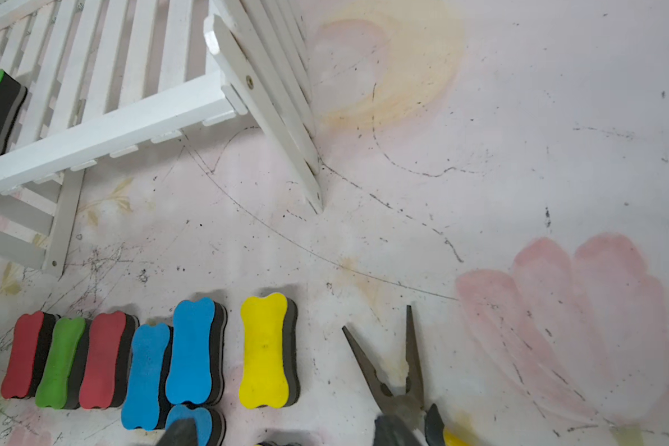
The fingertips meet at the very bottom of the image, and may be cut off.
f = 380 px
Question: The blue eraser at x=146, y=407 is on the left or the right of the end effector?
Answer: left

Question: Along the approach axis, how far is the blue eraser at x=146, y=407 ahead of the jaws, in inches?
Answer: 5.1

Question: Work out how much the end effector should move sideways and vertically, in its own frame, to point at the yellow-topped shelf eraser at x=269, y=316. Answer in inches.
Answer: left 0.4, down 3.4

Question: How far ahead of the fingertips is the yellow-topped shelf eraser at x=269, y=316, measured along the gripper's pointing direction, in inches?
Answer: 5.8

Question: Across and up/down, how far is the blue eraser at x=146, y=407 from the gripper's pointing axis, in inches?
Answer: left 4.0, down 6.0

